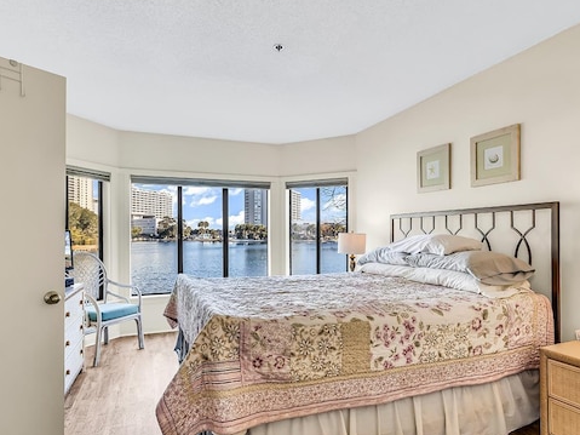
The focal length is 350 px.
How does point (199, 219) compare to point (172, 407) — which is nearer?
point (172, 407)

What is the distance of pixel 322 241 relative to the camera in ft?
16.8

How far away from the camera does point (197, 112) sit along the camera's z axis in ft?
12.7

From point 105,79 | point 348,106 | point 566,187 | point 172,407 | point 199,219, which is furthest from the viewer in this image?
point 199,219

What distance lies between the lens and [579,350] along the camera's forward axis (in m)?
2.00

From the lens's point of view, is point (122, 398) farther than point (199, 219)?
No

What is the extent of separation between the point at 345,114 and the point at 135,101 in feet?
7.39

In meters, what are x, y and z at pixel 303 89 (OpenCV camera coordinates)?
(0.12, -1.19, 3.29)

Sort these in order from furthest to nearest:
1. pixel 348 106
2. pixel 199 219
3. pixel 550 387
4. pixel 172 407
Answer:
pixel 199 219 > pixel 348 106 > pixel 550 387 > pixel 172 407

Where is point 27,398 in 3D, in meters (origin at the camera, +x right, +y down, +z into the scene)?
(-1.29, 0.89, 1.66)

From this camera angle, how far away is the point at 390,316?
6.18 ft

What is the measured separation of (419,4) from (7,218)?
247 cm

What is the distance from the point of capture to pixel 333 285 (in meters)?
2.73

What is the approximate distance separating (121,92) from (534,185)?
3.59 metres

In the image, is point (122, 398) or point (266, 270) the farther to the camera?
point (266, 270)

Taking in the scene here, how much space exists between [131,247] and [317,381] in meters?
3.70

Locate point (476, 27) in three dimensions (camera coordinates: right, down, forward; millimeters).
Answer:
(1211, -1236, 2360)

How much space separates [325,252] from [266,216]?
1024mm

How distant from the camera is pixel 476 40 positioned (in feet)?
8.29

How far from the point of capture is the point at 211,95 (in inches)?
134

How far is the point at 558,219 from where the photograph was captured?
245 centimetres

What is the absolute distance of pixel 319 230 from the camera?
5.16 metres

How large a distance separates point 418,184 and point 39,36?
136 inches
